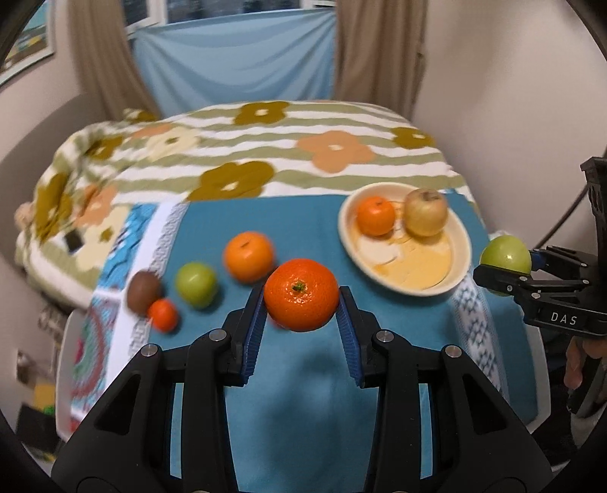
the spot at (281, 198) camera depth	0.379 metres
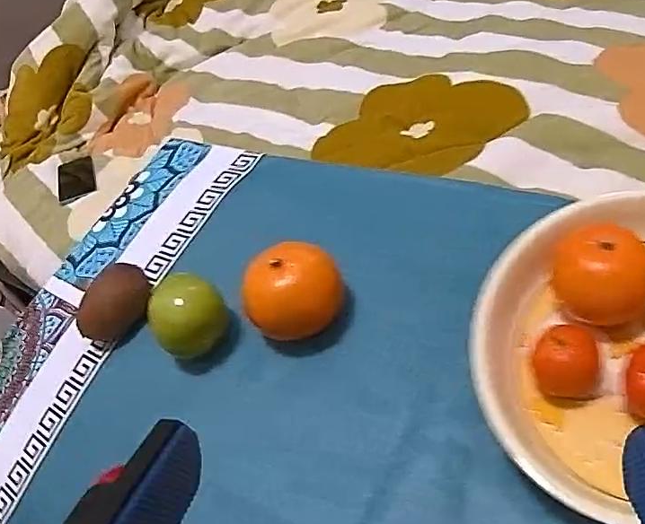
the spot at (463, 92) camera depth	0.745 metres
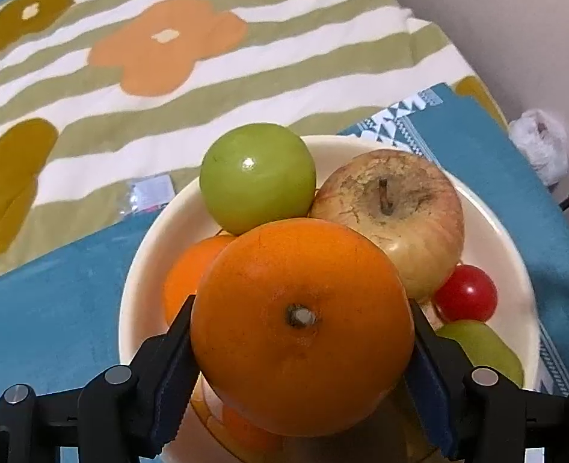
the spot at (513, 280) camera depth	0.162 metres
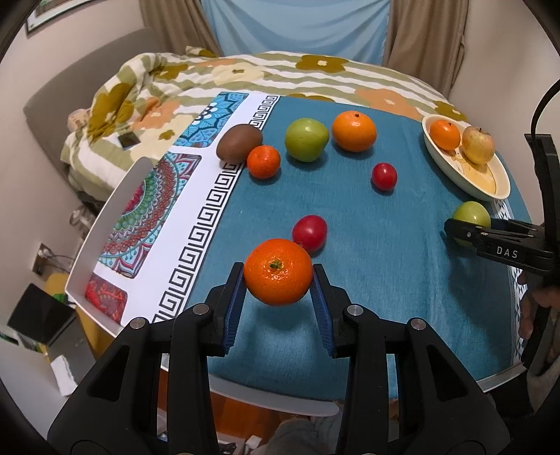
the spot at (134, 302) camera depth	0.162 metres
